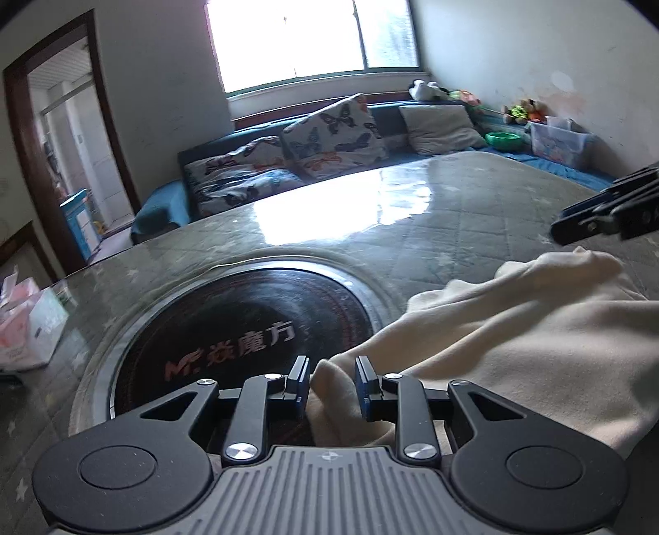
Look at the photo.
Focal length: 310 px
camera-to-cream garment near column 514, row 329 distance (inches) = 6.2
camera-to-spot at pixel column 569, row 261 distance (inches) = 7.0
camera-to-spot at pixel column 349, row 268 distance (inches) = 11.2
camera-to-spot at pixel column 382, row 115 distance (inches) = 74.5
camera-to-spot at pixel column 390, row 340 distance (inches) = 6.6
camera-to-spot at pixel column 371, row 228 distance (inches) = 13.5
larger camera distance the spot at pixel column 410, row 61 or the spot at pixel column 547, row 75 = spot at pixel column 410, row 61
